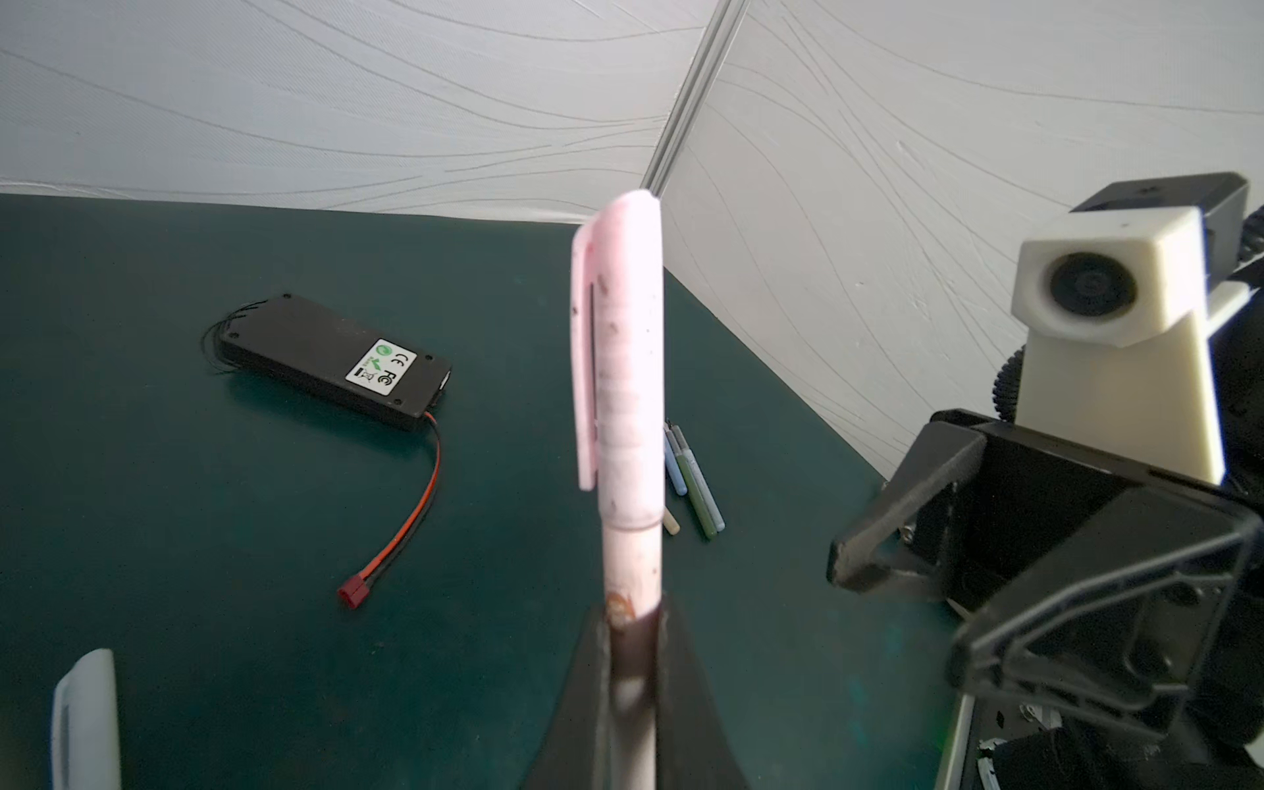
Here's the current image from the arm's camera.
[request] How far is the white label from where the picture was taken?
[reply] Roughly 34.4 cm
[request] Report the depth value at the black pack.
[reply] Roughly 32.4 cm
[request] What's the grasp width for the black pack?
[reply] Roughly 6.5 cm
